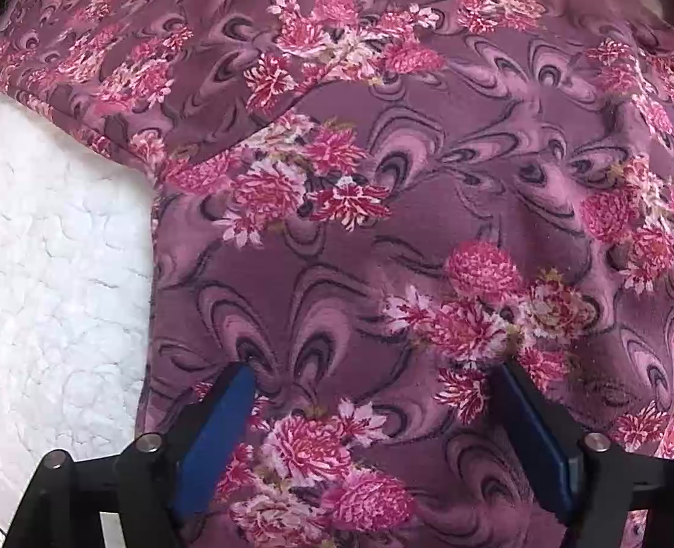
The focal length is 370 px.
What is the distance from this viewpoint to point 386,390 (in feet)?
0.353

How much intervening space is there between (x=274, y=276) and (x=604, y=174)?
12.6 cm

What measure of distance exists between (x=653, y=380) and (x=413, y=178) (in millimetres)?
117

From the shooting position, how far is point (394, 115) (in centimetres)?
12.3

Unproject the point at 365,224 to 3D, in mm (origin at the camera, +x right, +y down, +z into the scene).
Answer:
(9, -16, 118)

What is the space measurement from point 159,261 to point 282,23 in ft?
0.352

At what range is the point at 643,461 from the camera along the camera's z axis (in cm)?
5.5

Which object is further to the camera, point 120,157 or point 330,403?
point 120,157

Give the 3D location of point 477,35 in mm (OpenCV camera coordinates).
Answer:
(61, -110, 135)

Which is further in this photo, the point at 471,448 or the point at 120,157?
the point at 120,157

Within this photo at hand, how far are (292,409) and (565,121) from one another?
14.7cm

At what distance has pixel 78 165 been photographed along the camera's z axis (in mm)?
140

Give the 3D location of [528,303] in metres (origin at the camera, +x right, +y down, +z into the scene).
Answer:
(0.061, 0.010, 0.107)

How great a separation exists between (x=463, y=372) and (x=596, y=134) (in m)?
0.109

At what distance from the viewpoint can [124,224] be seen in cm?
13.1

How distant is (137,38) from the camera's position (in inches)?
6.11

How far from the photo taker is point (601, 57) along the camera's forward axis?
120mm

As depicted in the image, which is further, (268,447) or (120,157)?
(120,157)

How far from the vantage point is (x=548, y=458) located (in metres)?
0.067

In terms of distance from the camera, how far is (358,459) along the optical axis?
0.104m

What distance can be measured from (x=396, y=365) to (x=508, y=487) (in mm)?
57
